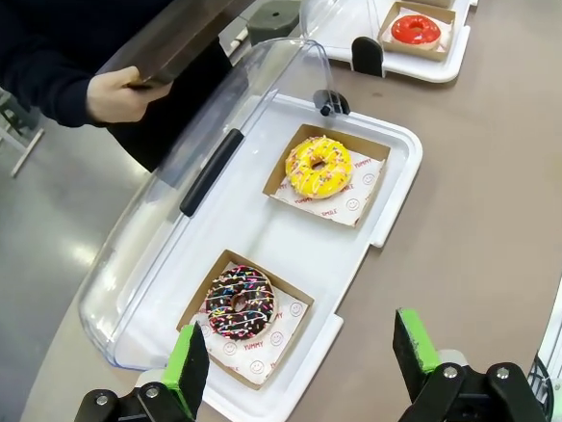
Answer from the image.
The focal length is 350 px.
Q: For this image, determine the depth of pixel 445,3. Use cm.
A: About 58.1 centimeters.
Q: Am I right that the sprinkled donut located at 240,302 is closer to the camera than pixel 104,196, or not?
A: Yes.
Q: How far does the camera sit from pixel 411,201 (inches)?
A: About 17.9 inches.
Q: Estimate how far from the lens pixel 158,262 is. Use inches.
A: About 11.8 inches.
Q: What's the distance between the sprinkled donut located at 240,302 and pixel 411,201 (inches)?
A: About 10.4 inches.
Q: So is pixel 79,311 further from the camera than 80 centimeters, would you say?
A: No.
